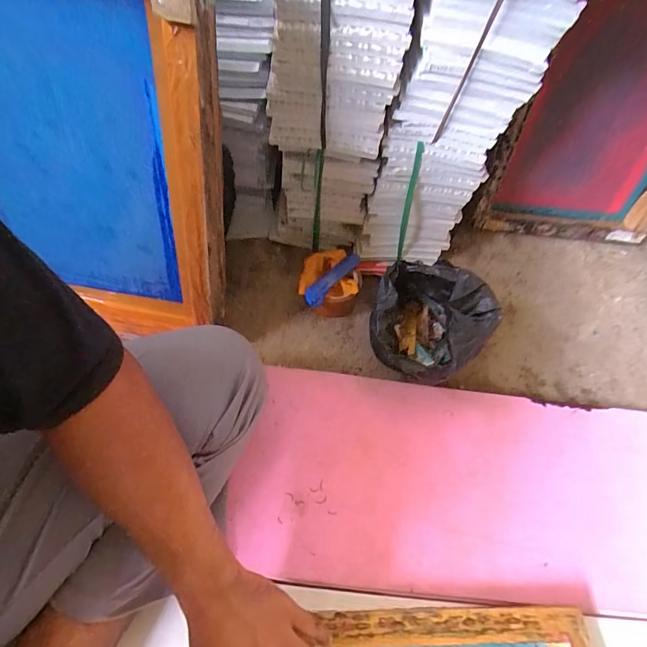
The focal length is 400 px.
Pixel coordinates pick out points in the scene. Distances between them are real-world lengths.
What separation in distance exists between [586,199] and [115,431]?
2.780 feet

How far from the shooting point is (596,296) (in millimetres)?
736

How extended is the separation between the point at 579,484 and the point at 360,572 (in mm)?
334

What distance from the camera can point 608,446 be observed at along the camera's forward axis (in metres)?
0.581

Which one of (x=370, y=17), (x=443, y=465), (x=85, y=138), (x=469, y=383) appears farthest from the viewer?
(x=469, y=383)

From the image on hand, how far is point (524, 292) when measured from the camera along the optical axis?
74.4 centimetres

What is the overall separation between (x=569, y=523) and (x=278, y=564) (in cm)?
38.8

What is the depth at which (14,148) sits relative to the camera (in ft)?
1.558

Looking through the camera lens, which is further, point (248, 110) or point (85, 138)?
point (248, 110)

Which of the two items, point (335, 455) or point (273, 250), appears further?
point (273, 250)

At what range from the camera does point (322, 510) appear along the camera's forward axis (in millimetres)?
521

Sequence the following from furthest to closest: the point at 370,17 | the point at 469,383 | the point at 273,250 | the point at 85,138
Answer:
the point at 273,250, the point at 469,383, the point at 85,138, the point at 370,17

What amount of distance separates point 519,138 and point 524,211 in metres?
0.151

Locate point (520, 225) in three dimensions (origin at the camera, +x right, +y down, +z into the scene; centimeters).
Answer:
(38.6, -19.3, 77.9)

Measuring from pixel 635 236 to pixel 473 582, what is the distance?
700mm

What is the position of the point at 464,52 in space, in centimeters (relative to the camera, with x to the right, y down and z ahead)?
(15.3, -29.4, 43.1)

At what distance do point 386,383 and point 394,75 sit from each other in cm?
40.9

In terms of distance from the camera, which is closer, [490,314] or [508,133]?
[490,314]

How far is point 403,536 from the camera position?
513mm

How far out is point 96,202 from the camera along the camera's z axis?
520 millimetres

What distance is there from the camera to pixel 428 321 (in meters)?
0.609

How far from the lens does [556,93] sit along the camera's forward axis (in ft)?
1.965

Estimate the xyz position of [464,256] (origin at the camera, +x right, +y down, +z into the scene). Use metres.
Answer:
(0.275, -0.130, 0.774)
